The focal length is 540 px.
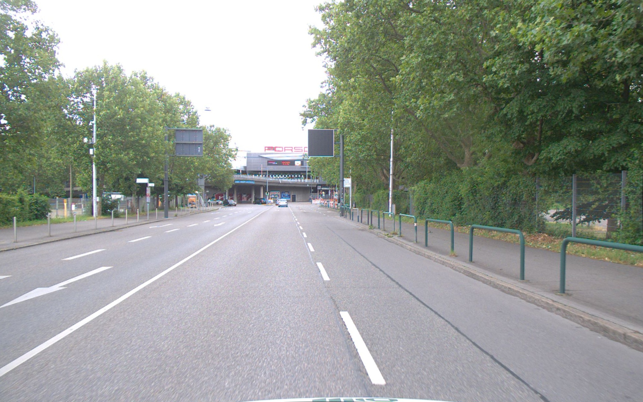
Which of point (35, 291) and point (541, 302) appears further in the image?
point (35, 291)

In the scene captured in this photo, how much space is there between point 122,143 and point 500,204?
31.9 m

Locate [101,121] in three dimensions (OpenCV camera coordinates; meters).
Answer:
(-16.42, -5.33, 39.50)

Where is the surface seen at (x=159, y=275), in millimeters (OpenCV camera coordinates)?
(-3454, 1529, 11176)

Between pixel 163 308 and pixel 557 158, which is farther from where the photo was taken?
pixel 557 158

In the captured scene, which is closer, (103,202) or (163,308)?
(163,308)

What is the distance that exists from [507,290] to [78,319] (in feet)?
22.7

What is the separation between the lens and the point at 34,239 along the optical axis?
71.9 feet

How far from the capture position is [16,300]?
838 cm

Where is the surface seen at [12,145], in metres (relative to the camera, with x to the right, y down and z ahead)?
(-14.63, -2.31, 25.16)

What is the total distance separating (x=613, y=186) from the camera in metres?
15.3

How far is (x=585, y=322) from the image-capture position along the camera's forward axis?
7.05m

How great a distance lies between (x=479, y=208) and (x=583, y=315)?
60.3 feet

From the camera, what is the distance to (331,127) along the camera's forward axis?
53934 millimetres

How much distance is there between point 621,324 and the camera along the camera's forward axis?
21.3 feet

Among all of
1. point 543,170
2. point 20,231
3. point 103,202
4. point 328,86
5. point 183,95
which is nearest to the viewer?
point 543,170

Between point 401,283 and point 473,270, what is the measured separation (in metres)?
2.26

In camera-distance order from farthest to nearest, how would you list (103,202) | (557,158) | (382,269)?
1. (103,202)
2. (557,158)
3. (382,269)

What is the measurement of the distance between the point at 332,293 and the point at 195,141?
42.2 metres

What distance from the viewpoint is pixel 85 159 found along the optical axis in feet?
135

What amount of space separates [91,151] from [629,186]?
37314 millimetres

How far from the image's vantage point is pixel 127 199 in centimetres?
5371

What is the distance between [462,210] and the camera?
2789cm
